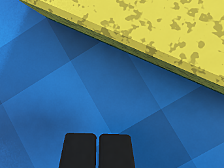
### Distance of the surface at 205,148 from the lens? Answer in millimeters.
I'd estimate 125 millimeters.

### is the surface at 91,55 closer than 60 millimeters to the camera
no

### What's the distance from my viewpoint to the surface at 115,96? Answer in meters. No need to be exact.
The depth is 0.13 meters.

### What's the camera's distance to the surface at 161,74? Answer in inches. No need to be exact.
Looks like 5 inches.

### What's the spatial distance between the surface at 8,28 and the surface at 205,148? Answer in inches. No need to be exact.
Somewhere around 4 inches.

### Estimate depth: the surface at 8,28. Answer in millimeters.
Its depth is about 139 millimeters.

